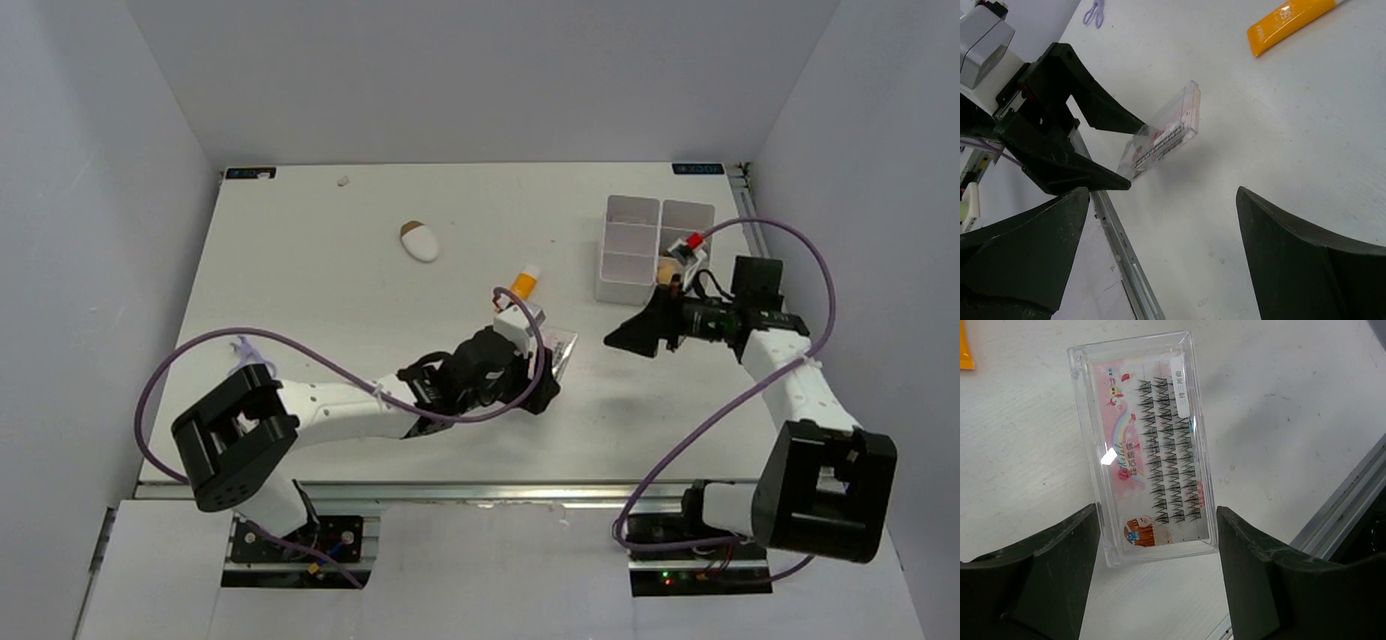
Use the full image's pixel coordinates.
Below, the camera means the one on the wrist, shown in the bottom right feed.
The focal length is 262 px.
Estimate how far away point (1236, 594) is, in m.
0.106
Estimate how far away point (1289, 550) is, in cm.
8.4
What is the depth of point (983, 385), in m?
0.202
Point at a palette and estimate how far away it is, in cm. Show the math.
Location: (1143, 446)
Endpoints: (1129, 339), (1160, 559)
Span in the image = √((1160 - 1129)² + (559 - 339)²) = 222 px
Physical span ≈ 12.4 cm
Distance = focal length × physical span / span in the image = 262 × 12.4 / 222 = 14.6 cm
